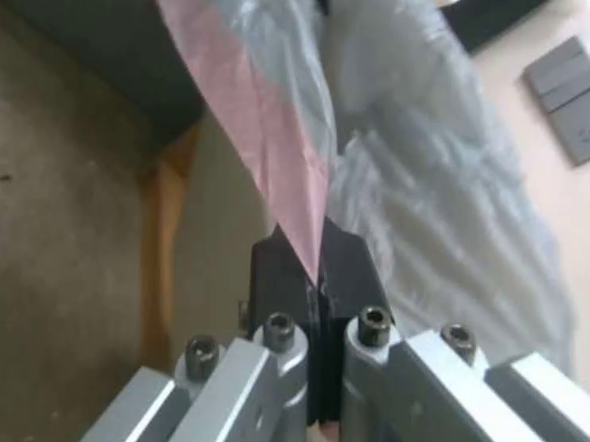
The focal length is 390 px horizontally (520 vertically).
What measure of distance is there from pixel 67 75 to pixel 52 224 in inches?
8.77

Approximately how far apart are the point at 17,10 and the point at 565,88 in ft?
3.044

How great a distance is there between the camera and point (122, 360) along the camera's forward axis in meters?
0.573

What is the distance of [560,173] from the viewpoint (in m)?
0.669

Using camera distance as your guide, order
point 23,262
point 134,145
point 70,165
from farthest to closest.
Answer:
point 134,145, point 70,165, point 23,262

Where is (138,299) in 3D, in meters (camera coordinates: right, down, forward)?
(-0.269, 0.100, 0.637)

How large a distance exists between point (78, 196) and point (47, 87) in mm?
145

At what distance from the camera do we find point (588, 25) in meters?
0.715

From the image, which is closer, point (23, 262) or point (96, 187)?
point (23, 262)

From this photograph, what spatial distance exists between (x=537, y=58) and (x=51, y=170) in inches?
33.99

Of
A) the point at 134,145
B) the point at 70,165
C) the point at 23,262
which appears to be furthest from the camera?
the point at 134,145

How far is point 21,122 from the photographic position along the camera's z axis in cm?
54.5

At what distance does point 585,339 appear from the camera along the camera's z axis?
23.03 inches

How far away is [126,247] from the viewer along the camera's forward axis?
65.4 cm

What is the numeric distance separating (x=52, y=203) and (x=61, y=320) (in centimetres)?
13.8

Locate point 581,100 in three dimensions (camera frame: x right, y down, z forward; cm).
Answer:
(48.8, -15.5, 68.7)

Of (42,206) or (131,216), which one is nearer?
(42,206)

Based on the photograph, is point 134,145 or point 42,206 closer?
point 42,206

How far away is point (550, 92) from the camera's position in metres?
0.713

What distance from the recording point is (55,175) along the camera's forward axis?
57.3 centimetres

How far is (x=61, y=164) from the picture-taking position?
0.589 metres

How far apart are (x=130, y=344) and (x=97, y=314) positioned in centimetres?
6.4

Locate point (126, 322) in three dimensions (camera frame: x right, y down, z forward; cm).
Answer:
(-27.5, 12.4, 60.4)
